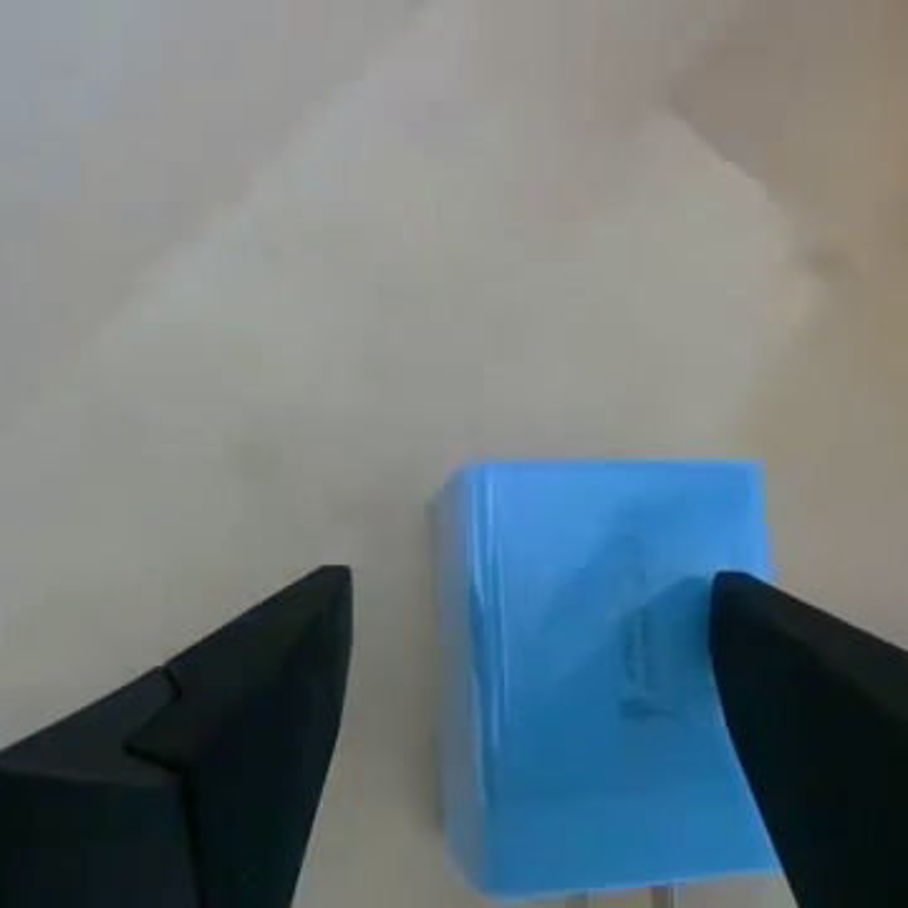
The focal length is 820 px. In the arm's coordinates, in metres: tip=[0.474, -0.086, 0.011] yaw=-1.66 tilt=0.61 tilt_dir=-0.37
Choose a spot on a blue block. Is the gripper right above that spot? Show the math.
Blue block: at (609, 659)
Where the gripper would land: (527, 604)
Gap right in the image ≈ 0.008 m
Gap up in the image ≈ -0.007 m
Image right, in the arm's axes = (cos(yaw), sin(yaw)) = (cos(-1.66), sin(-1.66)) = (-0.089, -0.996)
Image up, in the arm's axes = (-sin(yaw), cos(yaw)) = (0.996, -0.089)
Move = gap right × image right + gap up × image up = 0.008 × (-0.089, -0.996) + (-0.007) × (0.996, -0.089) = (-0.008, -0.007) m
Target = tip + move = (0.474, -0.086) + (-0.008, -0.007) = (0.466, -0.093) m
Distance to move = √((-0.008)² + (-0.007)²) = 0.011 m
Lined up (within 0.02 m)? 0.011 < 0.02, so yes
